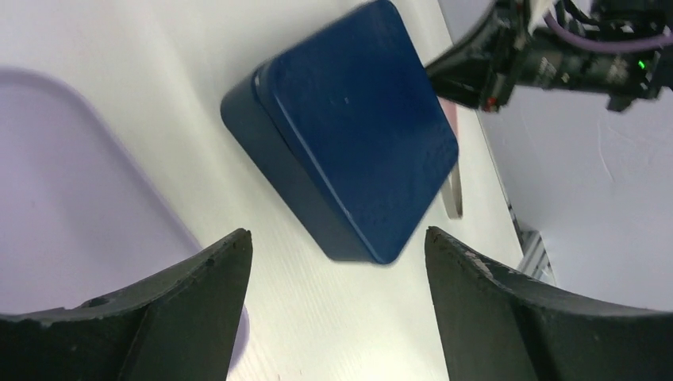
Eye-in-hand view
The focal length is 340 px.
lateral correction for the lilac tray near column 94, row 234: left
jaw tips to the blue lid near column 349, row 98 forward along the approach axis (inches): 5.9
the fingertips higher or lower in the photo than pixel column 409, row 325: higher
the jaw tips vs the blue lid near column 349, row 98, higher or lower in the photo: lower
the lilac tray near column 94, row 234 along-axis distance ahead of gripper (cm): 3.0
